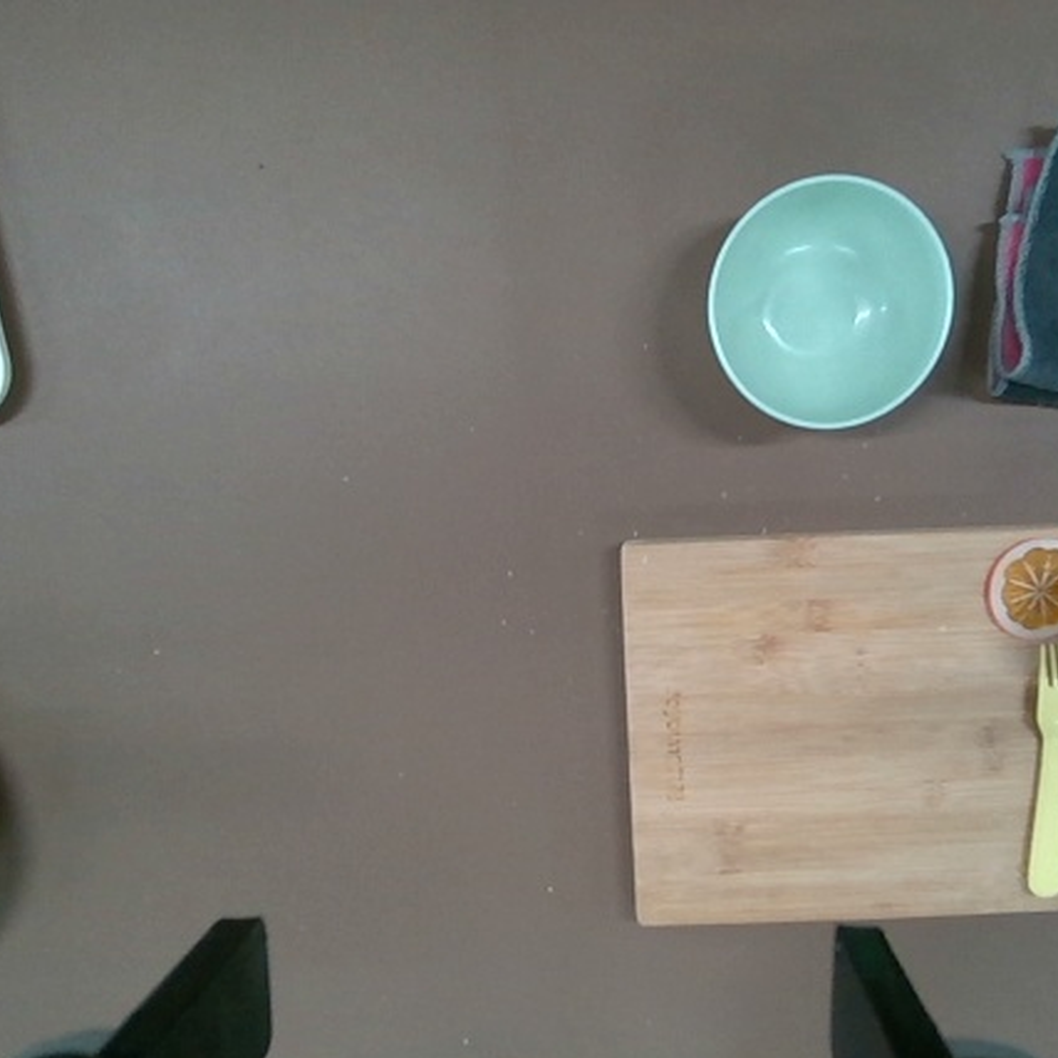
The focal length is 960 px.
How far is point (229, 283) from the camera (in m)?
0.520
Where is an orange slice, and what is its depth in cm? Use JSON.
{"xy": [1039, 581], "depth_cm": 53.4}
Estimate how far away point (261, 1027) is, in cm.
14.7
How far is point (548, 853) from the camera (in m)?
0.594
